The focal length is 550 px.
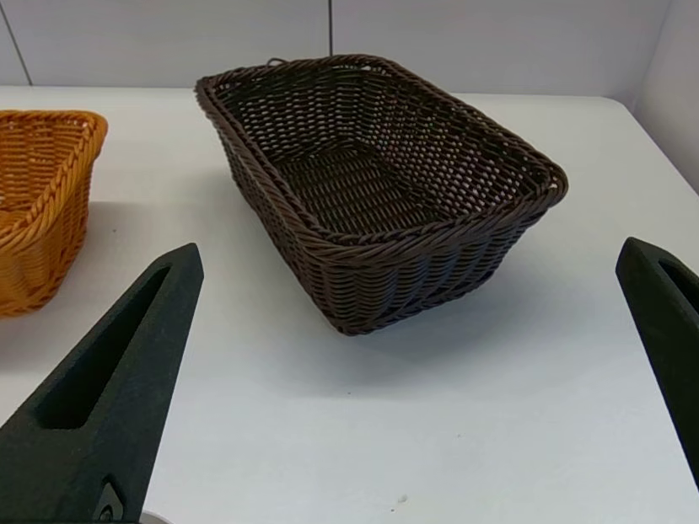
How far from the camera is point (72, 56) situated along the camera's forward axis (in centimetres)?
71.7

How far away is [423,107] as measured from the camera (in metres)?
0.52

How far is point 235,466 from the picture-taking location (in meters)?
0.31

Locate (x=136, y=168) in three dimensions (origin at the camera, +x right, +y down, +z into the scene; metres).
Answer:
(-0.234, -0.103, 0.584)

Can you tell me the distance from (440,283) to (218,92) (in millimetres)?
281

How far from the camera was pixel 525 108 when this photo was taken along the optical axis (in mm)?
736

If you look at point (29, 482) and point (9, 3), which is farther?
point (9, 3)

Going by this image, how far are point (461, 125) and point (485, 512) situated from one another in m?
0.31

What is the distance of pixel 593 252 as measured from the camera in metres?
0.49

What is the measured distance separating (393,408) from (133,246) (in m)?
0.28

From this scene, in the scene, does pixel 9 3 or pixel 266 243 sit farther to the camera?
pixel 9 3

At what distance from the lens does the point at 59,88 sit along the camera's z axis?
74.0cm

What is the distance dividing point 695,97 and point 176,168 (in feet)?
1.94

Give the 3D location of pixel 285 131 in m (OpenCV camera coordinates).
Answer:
(-0.066, -0.133, 0.561)

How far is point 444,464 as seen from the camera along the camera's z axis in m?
0.32

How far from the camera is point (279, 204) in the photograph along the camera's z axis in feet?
1.18

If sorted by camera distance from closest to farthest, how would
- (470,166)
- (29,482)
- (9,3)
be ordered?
1. (29,482)
2. (470,166)
3. (9,3)
